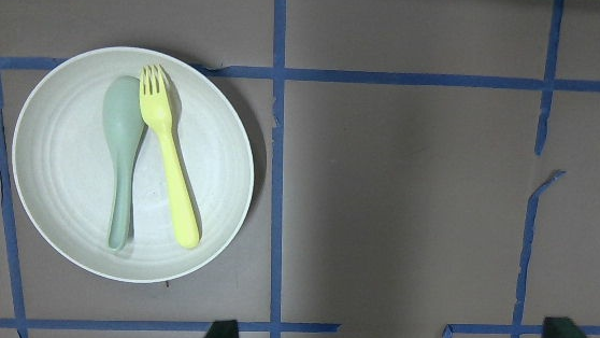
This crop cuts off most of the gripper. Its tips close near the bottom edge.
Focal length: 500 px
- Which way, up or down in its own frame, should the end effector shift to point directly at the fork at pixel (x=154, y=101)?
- To aim directly at the fork at pixel (x=154, y=101), the end effector must shift, in its own frame, up.
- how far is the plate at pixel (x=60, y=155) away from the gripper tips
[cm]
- About 39.3 centimetres from the plate at pixel (x=60, y=155).
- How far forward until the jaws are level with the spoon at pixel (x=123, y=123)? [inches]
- 10.8 inches in the pointing direction.
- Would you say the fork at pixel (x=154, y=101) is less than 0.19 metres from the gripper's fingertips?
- No
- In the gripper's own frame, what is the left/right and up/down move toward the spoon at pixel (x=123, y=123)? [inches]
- Move the gripper 8.3 inches left and 2.2 inches up.
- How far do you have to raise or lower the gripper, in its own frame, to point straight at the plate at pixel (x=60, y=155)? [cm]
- It's 2.8 centimetres up in the gripper's frame.
